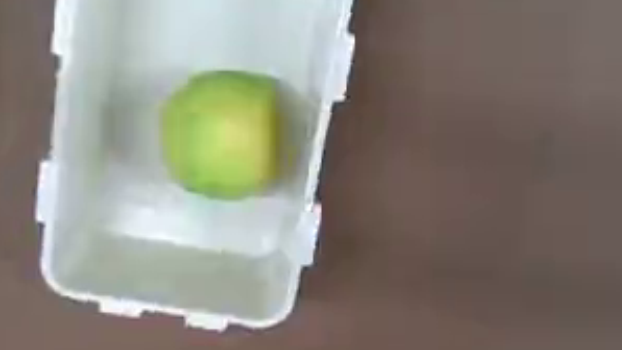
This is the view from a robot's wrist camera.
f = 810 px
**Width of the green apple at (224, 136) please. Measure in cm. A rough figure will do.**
7 cm.

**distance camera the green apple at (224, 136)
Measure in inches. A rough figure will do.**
19 in.

